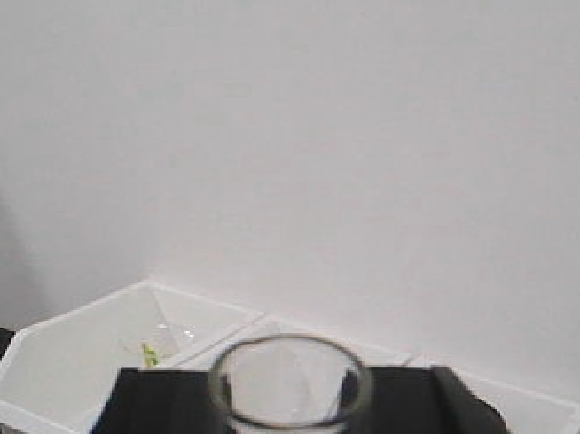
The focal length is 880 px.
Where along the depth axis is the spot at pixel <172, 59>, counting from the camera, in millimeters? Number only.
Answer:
893
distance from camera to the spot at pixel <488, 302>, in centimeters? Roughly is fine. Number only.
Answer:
77
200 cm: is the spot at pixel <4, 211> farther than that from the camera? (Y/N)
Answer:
N
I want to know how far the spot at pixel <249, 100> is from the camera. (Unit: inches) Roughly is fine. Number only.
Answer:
34
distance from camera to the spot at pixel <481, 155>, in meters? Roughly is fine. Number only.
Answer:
0.75
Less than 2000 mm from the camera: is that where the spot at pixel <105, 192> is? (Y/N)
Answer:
Y
